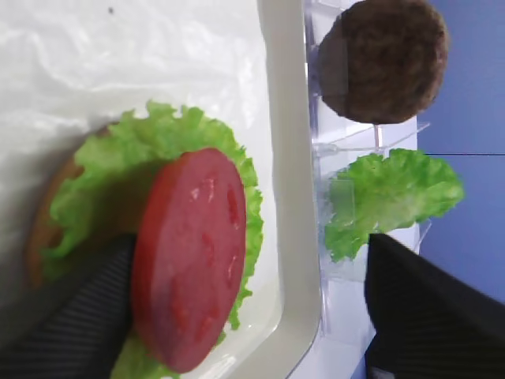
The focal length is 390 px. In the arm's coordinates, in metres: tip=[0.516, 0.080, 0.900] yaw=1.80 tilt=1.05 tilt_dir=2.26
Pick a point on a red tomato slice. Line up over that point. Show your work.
Red tomato slice: at (189, 260)
Where the gripper would land: (204, 254)
Offset right in the image ≈ -0.009 m
Offset up in the image ≈ 0.000 m
Image right, in the arm's axes = (cos(yaw), sin(yaw)) = (cos(1.80), sin(1.80)) = (-0.227, 0.974)
Image up, in the arm's axes = (-sin(yaw), cos(yaw)) = (-0.974, -0.227)
Move = offset right × image right + offset up × image up = -0.009 × (-0.227, 0.974) + 0.000 × (-0.974, -0.227) = (0.002, -0.009) m
New position = tip + move = (0.516, 0.080) + (0.002, -0.009) = (0.518, 0.071) m
Distance to move = √(0.002² + (-0.009)²) = 0.009 m
Already lined up (within 0.02 m)? 0.009 < 0.02, so yes
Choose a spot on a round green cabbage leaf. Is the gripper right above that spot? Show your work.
Round green cabbage leaf: at (102, 158)
Where the gripper would land: (204, 254)
Offset right in the image ≈ -0.022 m
Offset up in the image ≈ 0.033 m
Image right, in the arm's axes = (cos(yaw), sin(yaw)) = (cos(1.80), sin(1.80)) = (-0.227, 0.974)
Image up, in the arm's axes = (-sin(yaw), cos(yaw)) = (-0.974, -0.227)
Move = offset right × image right + offset up × image up = -0.022 × (-0.227, 0.974) + 0.033 × (-0.974, -0.227) = (-0.027, -0.029) m
New position = tip + move = (0.516, 0.080) + (-0.027, -0.029) = (0.489, 0.051) m
Distance to move = √((-0.027)² + (-0.029)²) = 0.040 m
Lined up (within 0.02 m)? 0.040 ≥ 0.02, so no
